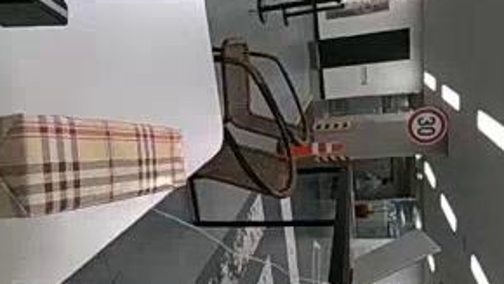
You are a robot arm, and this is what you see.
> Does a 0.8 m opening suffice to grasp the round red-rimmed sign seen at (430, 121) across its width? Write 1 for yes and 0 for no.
1
